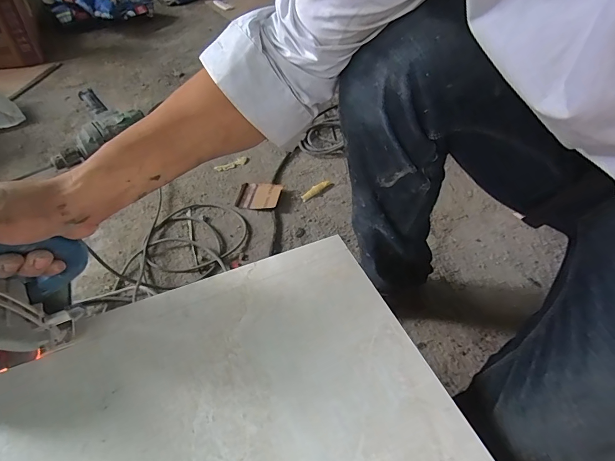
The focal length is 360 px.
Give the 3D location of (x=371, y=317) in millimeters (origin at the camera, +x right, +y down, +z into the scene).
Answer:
(68, 96, 410)

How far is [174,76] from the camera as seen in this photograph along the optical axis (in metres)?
1.390

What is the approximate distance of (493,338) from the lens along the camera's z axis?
71.6cm

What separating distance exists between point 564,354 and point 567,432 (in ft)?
0.244

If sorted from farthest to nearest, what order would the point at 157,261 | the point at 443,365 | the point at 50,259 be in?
the point at 157,261 → the point at 443,365 → the point at 50,259

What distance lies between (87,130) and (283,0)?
84.6cm

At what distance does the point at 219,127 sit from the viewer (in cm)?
37.8

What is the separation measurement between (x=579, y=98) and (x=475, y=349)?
580 millimetres

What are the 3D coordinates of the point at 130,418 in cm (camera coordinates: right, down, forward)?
(-17.3, 18.2, 33.5)

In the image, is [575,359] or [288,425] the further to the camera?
[575,359]

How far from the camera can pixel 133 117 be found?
1041 mm

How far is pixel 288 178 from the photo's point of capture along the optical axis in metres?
0.995

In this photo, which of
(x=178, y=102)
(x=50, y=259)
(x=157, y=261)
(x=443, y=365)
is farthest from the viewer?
(x=157, y=261)

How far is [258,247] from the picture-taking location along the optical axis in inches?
33.02

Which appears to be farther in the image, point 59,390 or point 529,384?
point 529,384

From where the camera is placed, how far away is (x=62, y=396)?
1.134ft

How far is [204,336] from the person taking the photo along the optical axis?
39.3 centimetres

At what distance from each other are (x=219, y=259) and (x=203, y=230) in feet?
0.355

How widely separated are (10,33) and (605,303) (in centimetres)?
194.3

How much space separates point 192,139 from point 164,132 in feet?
0.095

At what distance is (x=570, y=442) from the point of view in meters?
0.345

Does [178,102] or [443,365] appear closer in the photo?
[178,102]

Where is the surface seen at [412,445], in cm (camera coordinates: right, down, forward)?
(9.0, 18.8, 32.9)
